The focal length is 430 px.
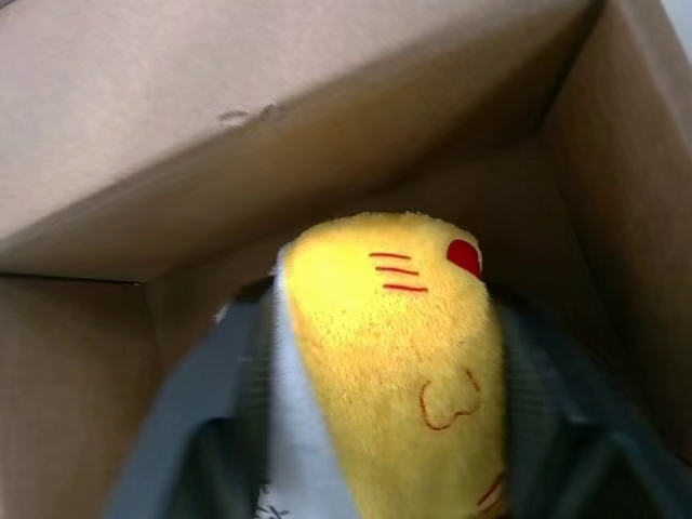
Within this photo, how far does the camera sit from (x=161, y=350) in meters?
0.135

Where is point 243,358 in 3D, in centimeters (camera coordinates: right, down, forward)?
(-1.7, 1.6, 6.9)

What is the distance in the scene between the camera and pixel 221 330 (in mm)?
75

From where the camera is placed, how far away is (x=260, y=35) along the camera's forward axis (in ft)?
0.224

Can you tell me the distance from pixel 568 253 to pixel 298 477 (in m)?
0.075

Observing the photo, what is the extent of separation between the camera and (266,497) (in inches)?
3.00

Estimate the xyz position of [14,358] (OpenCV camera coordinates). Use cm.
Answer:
(-7.3, 2.1, 9.2)

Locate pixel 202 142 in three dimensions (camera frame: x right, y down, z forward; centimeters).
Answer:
(-2.3, -2.0, 6.9)

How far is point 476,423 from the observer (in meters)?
0.071

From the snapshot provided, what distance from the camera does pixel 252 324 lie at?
0.249 feet

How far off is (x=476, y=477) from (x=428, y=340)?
0.025 metres

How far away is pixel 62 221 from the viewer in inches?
3.11

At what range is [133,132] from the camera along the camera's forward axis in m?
0.075

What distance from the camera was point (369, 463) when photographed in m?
0.071

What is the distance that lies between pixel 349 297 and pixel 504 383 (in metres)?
0.031

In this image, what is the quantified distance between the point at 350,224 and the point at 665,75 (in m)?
0.057

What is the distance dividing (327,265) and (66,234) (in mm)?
53

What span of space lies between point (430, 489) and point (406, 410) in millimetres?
13
